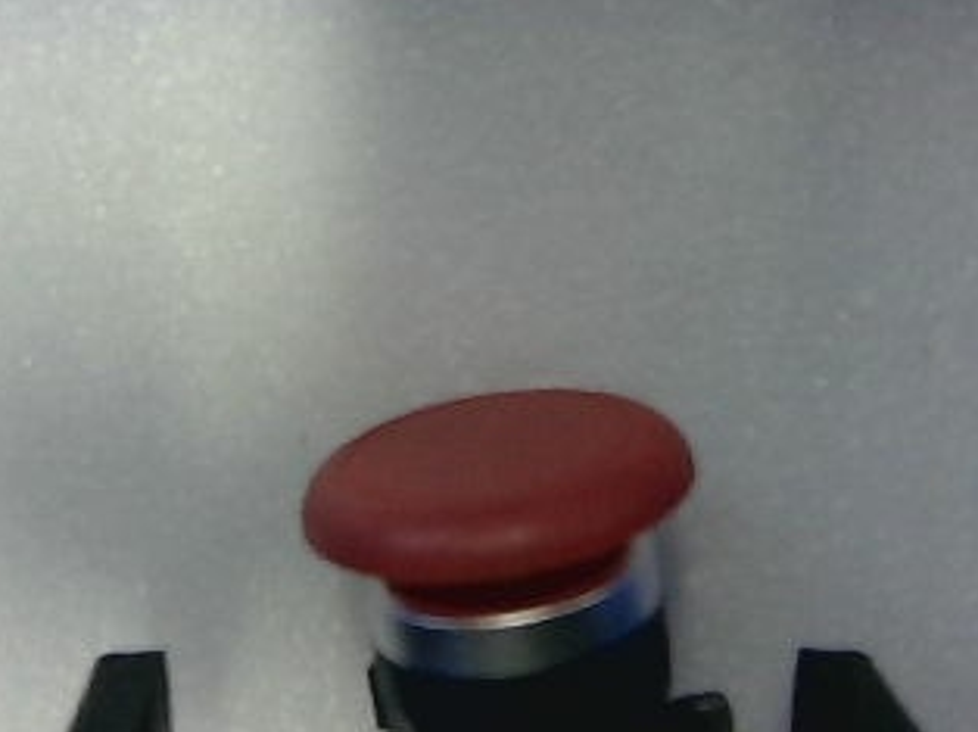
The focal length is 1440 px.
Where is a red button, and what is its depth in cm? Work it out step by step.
Pixel: (509, 499)
Edges: (306, 532), (694, 471)
Apparent span = √((694 - 306)² + (532 - 471)²) = 393 px
Real span ≈ 3.8 cm
Depth = focal length · real span / apparent span = 1440 · 3.8 / 393 = 13.9 cm
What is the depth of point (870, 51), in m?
0.16
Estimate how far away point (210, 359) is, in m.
0.16
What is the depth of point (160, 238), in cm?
16.3
